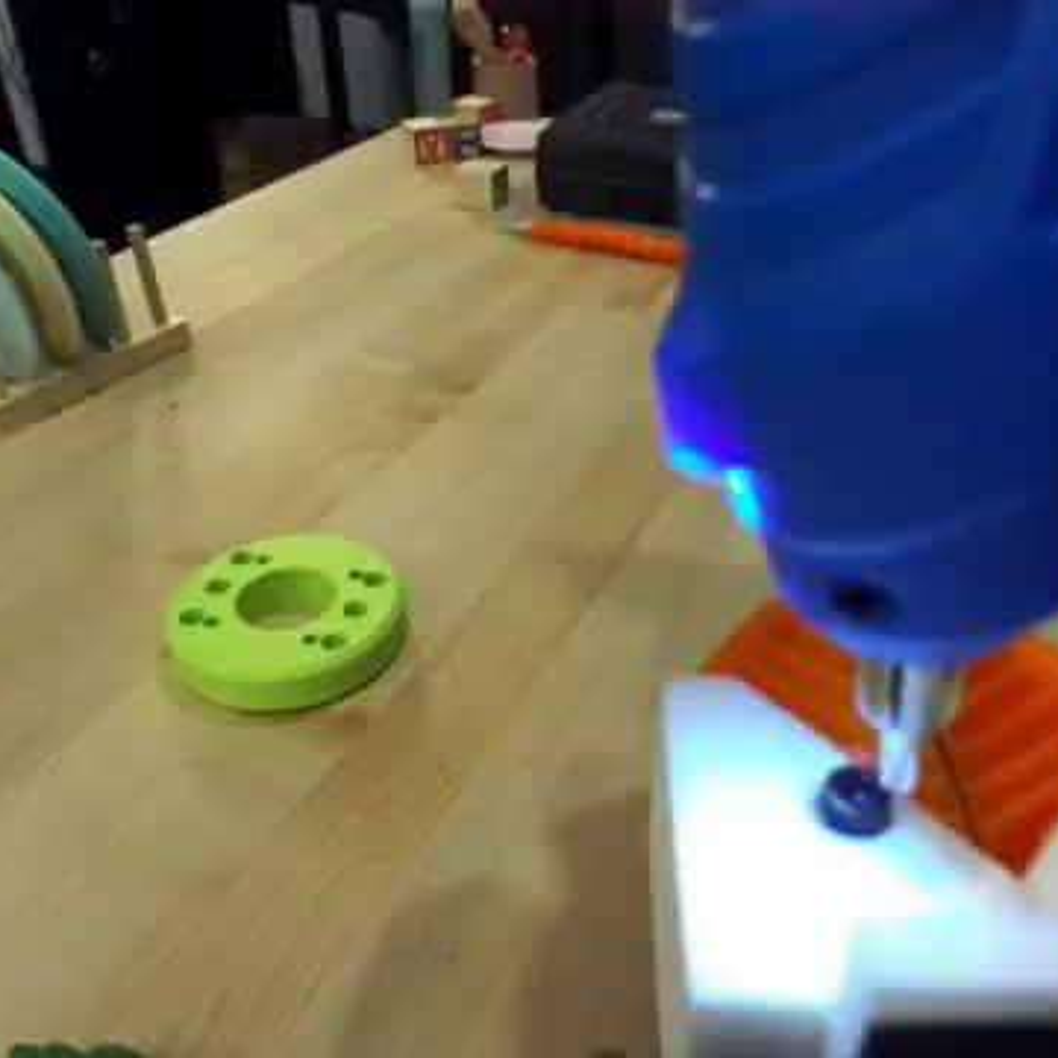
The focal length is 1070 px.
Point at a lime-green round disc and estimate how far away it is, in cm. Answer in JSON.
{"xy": [289, 606], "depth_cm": 43.3}
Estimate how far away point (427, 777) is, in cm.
37.0
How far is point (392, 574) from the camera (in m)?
0.428
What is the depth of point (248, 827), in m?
0.352
